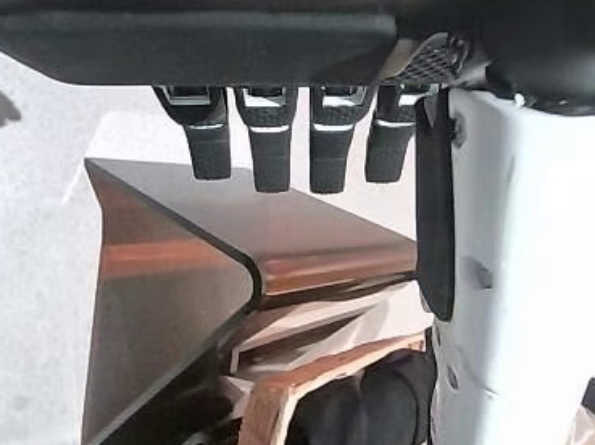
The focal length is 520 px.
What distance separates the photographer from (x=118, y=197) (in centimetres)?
63.3

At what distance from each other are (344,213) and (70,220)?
0.349m

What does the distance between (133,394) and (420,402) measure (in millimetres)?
327

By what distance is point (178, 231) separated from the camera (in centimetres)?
55.4

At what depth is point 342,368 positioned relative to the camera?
457mm

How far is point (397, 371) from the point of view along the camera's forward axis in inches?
19.33

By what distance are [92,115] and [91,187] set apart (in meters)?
0.091

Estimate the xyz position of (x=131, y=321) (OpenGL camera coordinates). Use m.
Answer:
(-0.202, -0.122, -0.637)

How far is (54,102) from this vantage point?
628 mm

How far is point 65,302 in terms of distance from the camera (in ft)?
2.178

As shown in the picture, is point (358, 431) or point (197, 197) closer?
point (358, 431)

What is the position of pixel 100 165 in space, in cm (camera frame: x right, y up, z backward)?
(-24.3, 6.9, -64.7)

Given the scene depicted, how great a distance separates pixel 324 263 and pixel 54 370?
399 mm

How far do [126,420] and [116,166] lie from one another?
304mm

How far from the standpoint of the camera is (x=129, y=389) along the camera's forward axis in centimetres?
61.1

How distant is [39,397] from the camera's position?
25.80 inches

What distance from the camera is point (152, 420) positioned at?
1.870 ft

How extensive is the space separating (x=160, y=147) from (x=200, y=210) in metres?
0.228

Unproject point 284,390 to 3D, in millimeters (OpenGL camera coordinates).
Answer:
(-10, -135, -415)
